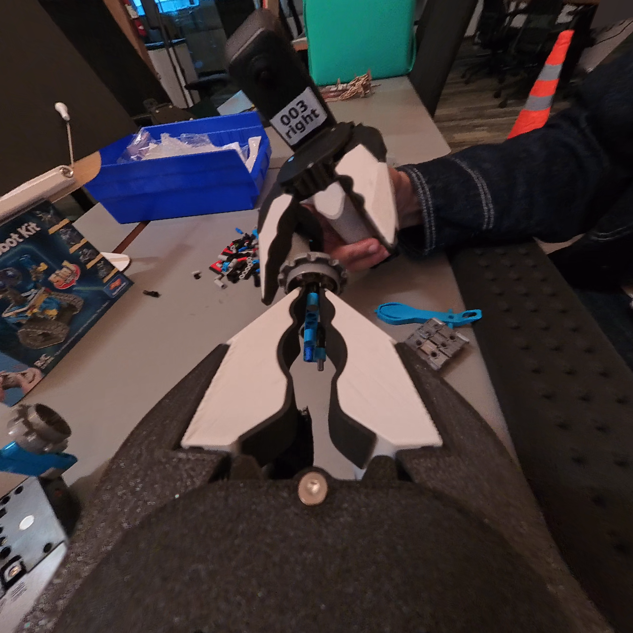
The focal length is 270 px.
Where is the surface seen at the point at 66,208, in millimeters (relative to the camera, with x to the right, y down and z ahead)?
(-1798, -775, 1907)

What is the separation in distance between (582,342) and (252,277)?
0.348m

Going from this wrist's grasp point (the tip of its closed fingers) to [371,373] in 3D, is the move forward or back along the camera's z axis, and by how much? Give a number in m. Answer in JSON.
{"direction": "back", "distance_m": 0.070}

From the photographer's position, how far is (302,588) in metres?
0.040

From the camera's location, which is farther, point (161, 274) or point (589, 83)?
point (161, 274)

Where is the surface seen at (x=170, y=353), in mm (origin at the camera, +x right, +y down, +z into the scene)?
(-161, 40, 292)

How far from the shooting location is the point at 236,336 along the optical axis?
0.098 meters

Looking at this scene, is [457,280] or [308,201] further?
[457,280]

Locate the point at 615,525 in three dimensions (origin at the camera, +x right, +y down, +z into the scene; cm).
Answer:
(16.9, 11.8, 15.0)

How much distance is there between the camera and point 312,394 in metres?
0.243

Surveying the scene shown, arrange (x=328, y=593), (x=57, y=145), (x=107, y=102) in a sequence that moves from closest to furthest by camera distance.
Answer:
(x=328, y=593) → (x=57, y=145) → (x=107, y=102)

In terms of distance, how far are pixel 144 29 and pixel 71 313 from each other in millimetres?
4901

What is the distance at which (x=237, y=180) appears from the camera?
436mm

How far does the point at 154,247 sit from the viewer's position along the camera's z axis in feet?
1.438

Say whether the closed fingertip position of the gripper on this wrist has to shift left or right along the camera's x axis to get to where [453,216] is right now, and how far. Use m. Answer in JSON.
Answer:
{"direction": "right", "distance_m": 0.147}

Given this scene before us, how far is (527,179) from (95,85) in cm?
54.2

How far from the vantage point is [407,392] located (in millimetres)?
77

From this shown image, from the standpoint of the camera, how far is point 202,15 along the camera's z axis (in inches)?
177.95

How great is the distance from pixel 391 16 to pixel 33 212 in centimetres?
127.7

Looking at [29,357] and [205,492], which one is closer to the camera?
[205,492]

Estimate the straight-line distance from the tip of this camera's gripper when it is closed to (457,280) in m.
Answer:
0.229

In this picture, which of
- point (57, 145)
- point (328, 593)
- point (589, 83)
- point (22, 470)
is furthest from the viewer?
point (57, 145)

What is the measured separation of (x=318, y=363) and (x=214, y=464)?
0.095m

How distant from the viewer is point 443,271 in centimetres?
32.6

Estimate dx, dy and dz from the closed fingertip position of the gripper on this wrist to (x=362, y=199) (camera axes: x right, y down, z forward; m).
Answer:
(0.027, -0.053, 0.000)

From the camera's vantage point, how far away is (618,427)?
0.593 feet

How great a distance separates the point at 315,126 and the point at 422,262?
0.659ft
